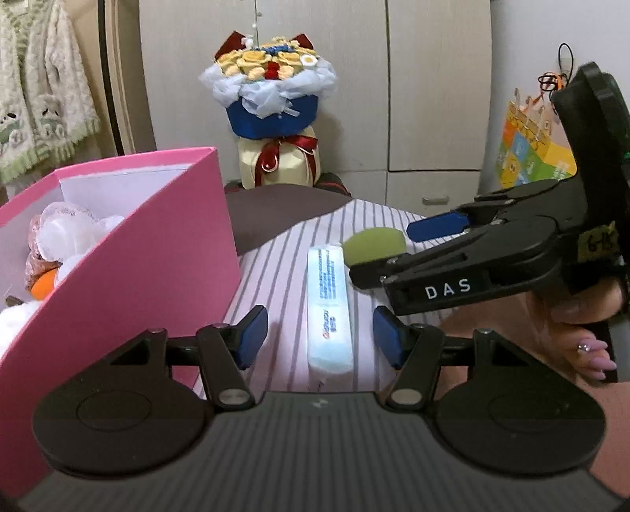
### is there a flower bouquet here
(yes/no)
yes

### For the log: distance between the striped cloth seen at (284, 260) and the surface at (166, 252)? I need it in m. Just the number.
0.128

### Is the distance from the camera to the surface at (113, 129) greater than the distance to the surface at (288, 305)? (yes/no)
yes

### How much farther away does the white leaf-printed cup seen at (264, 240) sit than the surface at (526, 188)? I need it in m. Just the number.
not visible

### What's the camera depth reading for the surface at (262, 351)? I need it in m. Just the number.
0.174

